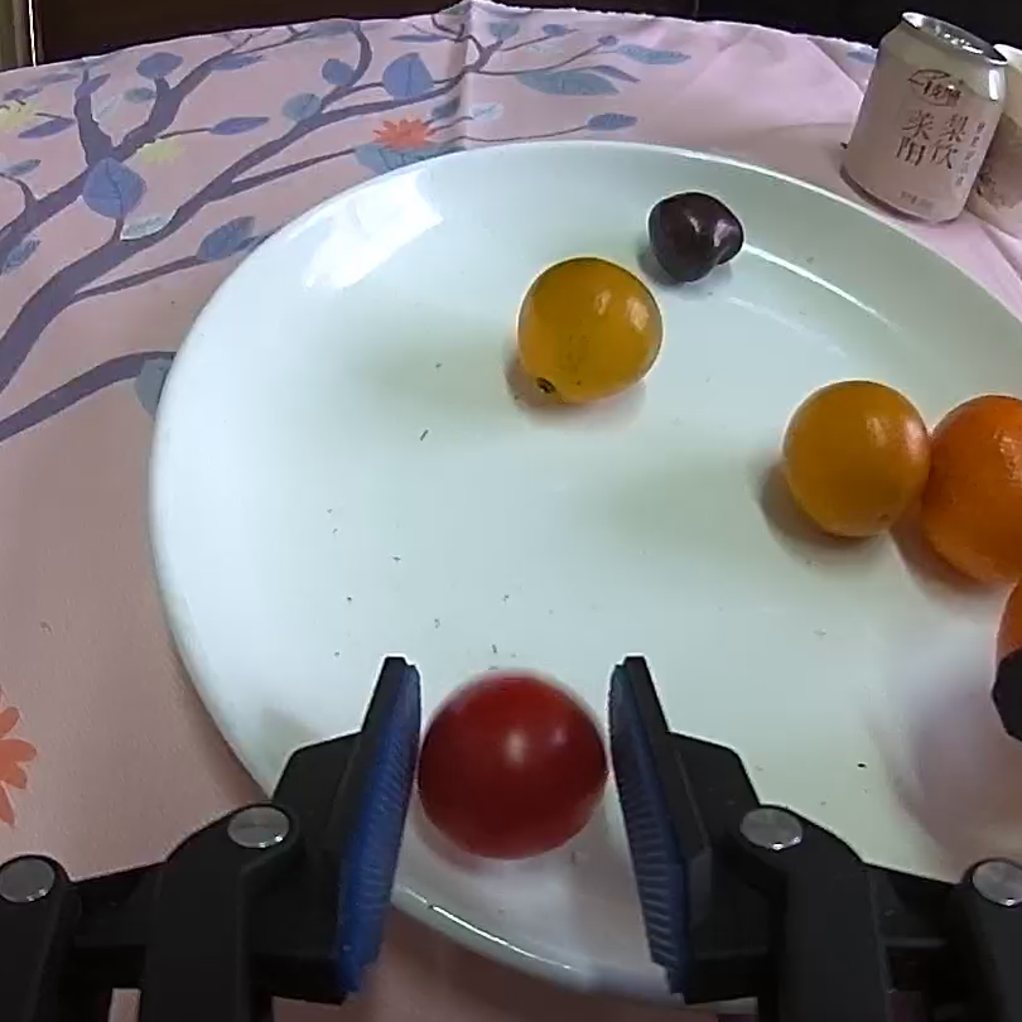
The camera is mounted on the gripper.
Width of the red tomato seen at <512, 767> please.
~2.7 cm

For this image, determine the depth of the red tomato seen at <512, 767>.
~10.3 cm

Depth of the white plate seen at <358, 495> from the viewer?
~18.1 cm

